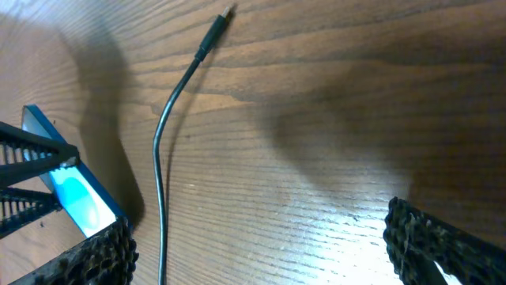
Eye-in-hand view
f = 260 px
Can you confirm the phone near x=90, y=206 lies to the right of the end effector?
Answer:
Nope.
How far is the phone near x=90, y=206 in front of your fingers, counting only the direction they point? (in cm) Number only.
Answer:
11.1
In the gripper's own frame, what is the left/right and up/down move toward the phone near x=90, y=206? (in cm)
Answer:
14.4 to the left / 7.7 down
